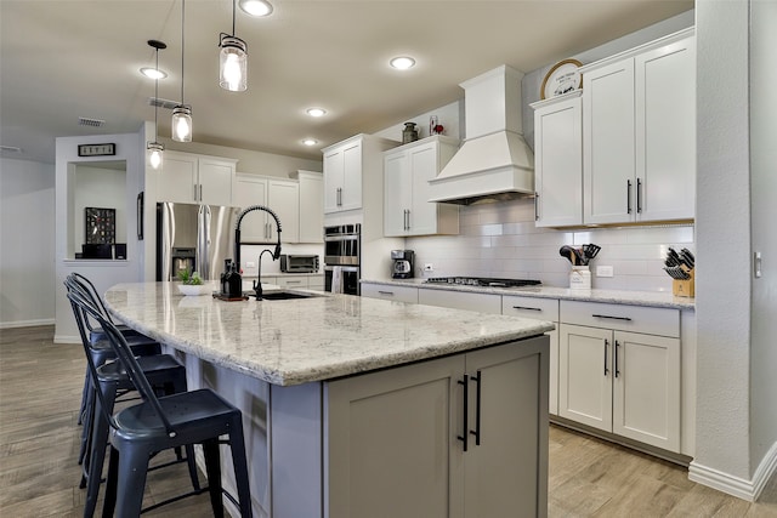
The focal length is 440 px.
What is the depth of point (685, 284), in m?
2.506
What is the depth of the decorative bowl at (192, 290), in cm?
266.0
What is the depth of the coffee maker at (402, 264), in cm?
469.5
